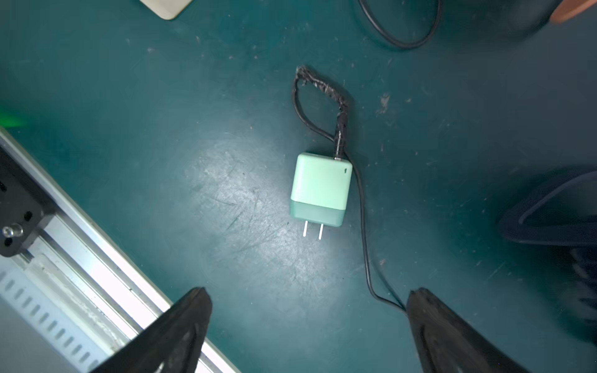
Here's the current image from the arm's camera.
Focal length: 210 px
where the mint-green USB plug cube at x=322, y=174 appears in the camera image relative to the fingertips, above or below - above
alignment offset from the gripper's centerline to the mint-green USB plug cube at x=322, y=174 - right by 8 millimeters, up by 25 millimeters
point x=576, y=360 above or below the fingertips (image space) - below
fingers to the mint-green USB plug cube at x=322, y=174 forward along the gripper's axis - 77 millimeters
